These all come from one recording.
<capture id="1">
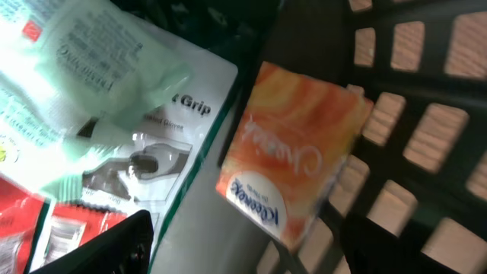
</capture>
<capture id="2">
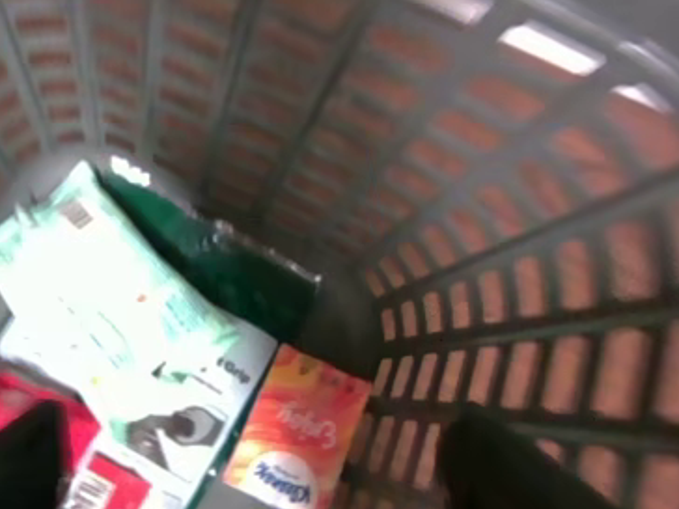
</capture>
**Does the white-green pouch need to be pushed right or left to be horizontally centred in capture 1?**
right

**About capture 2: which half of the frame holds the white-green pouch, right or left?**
left

